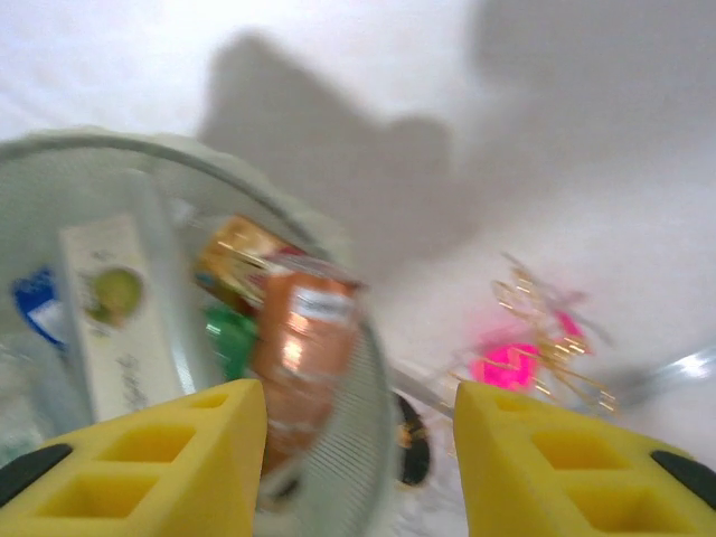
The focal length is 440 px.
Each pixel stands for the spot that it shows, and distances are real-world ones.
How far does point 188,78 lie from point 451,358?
0.596 metres

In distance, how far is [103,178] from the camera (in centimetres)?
25.6

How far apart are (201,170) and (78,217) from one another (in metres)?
0.088

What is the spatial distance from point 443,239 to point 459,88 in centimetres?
20.5

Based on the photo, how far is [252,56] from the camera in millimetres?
443

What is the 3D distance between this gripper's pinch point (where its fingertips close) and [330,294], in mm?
137

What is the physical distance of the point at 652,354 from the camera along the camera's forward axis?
772 mm

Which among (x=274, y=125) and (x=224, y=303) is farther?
(x=274, y=125)

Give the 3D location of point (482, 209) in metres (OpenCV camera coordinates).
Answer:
(0.163, -0.073, 0.565)

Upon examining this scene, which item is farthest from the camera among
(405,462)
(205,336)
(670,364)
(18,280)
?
(670,364)

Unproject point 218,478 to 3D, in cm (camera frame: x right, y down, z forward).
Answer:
(-2.1, 3.3, 6.7)

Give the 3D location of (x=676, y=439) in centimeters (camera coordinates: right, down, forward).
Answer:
(55.3, 29.8, 74.9)

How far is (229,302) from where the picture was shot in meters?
0.283

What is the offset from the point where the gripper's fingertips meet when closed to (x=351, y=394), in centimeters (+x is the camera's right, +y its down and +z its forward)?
(-0.4, 6.2, 22.0)

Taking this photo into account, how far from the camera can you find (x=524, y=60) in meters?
0.439

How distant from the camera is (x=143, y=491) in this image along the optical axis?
0.059m

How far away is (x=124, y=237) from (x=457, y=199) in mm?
425

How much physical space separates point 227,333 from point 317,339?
7.3 centimetres

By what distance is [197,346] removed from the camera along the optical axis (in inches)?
8.05

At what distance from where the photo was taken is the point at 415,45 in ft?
1.422

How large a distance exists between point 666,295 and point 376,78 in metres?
0.558

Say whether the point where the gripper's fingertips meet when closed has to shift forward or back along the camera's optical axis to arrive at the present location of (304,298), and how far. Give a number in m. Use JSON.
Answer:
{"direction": "forward", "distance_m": 0.130}

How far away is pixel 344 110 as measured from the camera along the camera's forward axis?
1.573 ft

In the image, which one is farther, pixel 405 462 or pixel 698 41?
pixel 405 462

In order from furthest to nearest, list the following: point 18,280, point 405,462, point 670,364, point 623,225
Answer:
1. point 670,364
2. point 405,462
3. point 623,225
4. point 18,280

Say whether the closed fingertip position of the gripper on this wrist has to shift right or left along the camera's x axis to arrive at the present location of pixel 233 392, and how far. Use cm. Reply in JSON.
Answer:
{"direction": "left", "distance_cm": 2.4}

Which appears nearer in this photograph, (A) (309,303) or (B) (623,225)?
(A) (309,303)
